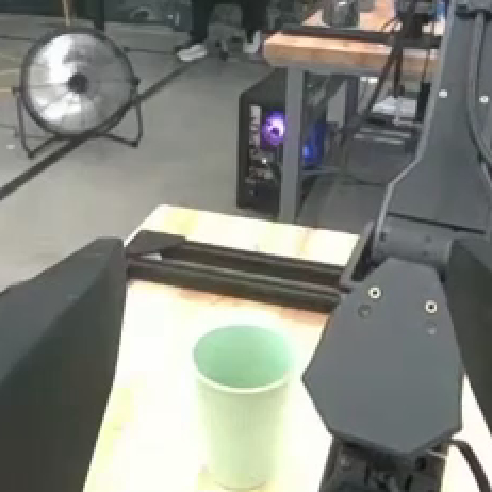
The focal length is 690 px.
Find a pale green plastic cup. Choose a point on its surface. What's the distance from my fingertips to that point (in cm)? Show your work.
Where the fingertips would meet: at (300, 268), depth ≈ 11.0 cm
Pale green plastic cup: at (243, 363), depth ≈ 54.3 cm
Ahead = object depth - fingertip depth = 54.3 - 11.0 = 43.3 cm
Right of the fingertips ≈ -0.4 cm
Down from the fingertips ≈ 15.1 cm
Straight-line distance = √(ahead² + right² + down²) = √(43.3² + (-0.4)² + 15.1²) = 45.9 cm
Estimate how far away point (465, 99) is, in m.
0.401
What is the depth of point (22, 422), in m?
0.064
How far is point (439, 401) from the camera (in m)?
0.269
